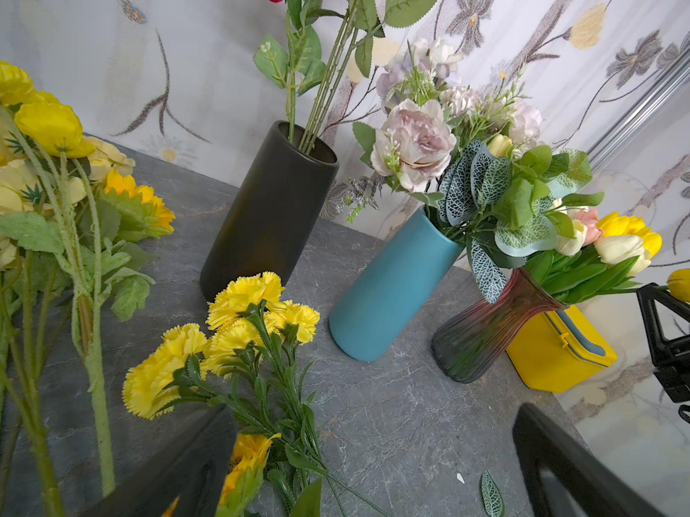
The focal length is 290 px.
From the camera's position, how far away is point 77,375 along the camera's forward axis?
0.255 m

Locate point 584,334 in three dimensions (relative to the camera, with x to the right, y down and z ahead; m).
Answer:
(0.499, 0.149, 0.560)

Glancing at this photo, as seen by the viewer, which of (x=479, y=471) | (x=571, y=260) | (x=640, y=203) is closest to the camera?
(x=571, y=260)

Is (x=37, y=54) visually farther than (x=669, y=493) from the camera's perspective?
No

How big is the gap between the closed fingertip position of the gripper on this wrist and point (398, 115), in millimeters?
175

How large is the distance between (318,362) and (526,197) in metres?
0.293

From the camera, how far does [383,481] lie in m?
0.315

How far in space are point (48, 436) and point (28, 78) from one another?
0.263m

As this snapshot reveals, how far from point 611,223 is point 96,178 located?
598 millimetres

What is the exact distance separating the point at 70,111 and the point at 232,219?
0.535ft

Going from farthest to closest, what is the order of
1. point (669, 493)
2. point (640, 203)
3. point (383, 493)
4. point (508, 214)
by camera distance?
point (640, 203) > point (669, 493) > point (383, 493) > point (508, 214)

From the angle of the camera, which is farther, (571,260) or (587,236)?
(571,260)

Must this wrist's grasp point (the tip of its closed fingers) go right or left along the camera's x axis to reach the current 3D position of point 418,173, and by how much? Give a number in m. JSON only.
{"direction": "right", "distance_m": 0.043}

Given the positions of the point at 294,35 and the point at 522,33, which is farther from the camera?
the point at 522,33

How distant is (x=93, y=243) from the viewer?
27.3cm

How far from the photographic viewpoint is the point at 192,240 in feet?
1.338

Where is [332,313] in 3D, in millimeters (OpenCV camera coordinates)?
(-16, 73, 418)

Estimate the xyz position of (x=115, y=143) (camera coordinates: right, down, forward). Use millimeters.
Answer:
(-351, -167, 477)

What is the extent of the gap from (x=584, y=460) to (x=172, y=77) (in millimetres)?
578

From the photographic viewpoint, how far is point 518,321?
0.418 m

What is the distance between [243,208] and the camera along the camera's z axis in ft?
0.961

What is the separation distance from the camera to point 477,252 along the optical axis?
0.289m

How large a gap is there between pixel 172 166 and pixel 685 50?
1089 mm

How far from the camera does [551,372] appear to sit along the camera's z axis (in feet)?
1.856

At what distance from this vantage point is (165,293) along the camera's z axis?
0.338 m

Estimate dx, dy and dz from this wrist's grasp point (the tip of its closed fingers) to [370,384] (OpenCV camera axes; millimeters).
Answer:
(27, 111, 297)

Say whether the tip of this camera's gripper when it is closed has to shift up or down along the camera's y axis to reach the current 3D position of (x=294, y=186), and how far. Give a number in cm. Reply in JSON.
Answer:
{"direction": "up", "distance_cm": 11.1}
